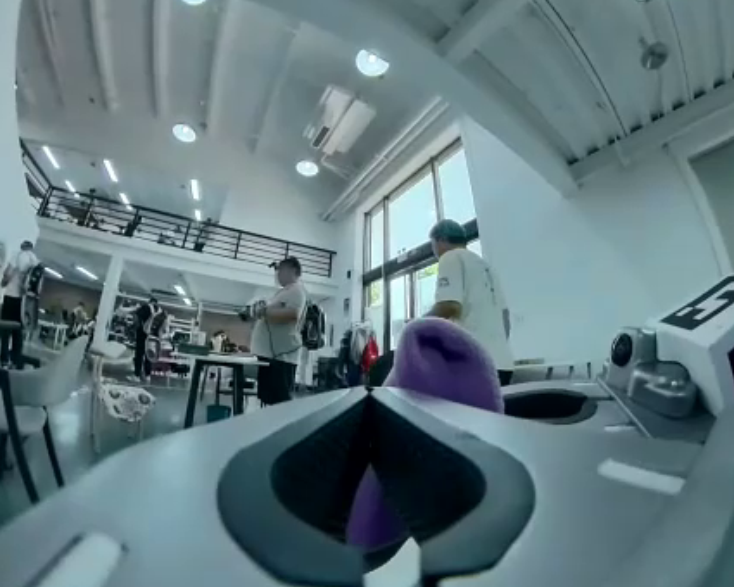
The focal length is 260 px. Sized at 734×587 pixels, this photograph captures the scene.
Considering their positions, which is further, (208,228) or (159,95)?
(208,228)

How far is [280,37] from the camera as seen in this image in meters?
2.512

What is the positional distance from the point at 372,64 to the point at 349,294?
474.9 cm

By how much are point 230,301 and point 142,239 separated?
2530 mm

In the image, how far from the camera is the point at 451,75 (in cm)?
115.0

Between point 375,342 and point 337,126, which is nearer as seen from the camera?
point 337,126

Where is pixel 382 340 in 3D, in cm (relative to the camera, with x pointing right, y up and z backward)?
(31.8, -98.4, -538.3)

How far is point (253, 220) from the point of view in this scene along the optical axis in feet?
19.120

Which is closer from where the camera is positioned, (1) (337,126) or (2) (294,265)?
(2) (294,265)

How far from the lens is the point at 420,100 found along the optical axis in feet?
11.720

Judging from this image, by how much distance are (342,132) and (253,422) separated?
17.336 feet

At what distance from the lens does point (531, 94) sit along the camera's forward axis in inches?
55.40

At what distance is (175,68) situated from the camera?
2.754 metres

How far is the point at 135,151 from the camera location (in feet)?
12.446

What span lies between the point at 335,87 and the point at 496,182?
2875 mm

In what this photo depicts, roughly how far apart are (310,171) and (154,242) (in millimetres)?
3864

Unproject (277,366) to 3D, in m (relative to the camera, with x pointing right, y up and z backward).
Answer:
(-0.739, -0.619, -2.096)

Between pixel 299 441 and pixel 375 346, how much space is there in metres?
5.142

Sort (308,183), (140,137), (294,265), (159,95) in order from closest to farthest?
(294,265) < (159,95) < (140,137) < (308,183)

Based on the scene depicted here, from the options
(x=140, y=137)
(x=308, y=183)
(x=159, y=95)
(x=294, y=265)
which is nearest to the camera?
(x=294, y=265)

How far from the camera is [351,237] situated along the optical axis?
6570 millimetres

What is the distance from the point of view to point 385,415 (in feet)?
0.325

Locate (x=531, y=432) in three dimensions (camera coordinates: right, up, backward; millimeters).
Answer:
(49, -44, -69)
